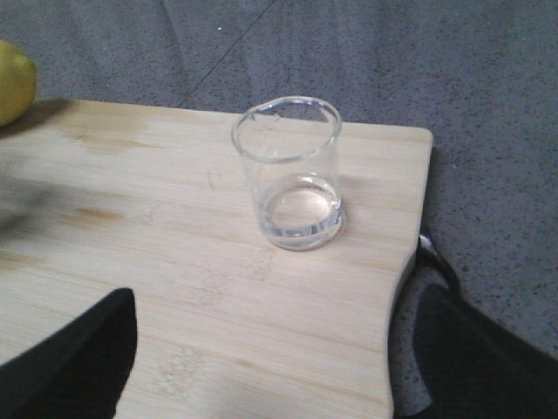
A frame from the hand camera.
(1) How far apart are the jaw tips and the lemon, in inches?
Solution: Measured at the fingertips, my distance to the lemon is 12.0 in.
